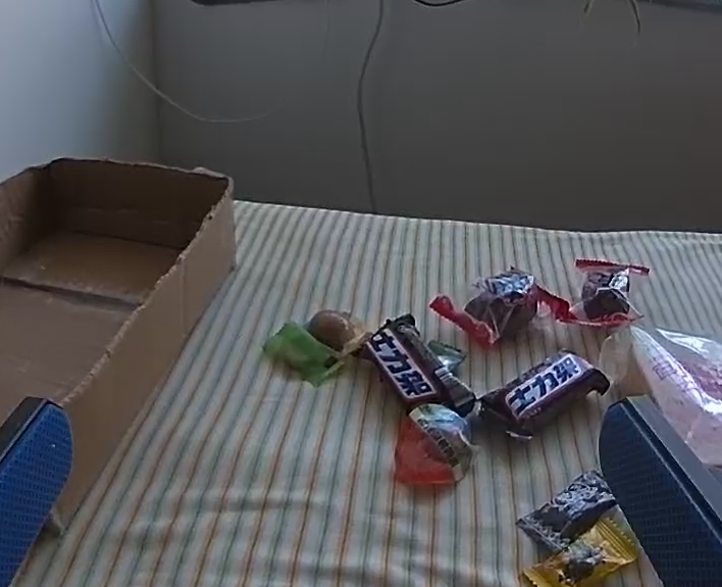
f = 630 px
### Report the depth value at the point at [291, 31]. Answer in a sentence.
It's about 742 millimeters away.

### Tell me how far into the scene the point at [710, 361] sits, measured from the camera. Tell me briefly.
Approximately 305 millimeters.

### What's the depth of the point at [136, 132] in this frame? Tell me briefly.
Somewhere near 757 millimeters.

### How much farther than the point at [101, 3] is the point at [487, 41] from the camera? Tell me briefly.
131 millimeters.

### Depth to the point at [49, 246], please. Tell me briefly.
Estimated at 425 millimeters.

